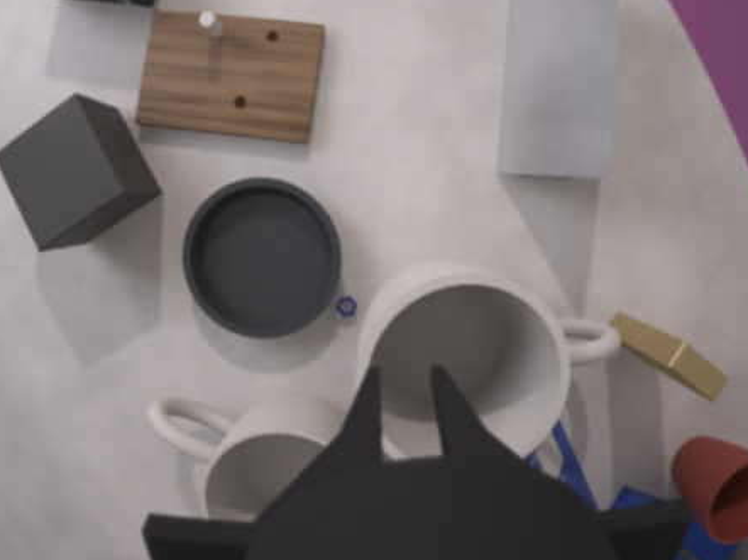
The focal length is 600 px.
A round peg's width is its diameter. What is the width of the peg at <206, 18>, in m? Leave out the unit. 0.007
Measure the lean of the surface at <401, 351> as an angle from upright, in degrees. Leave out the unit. 90
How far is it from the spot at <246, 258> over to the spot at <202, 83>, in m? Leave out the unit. 0.094
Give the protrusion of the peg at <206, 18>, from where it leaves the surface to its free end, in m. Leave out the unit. 0.022
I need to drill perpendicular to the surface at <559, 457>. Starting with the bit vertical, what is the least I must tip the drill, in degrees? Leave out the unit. 60
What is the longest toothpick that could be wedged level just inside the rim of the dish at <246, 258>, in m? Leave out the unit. 0.073
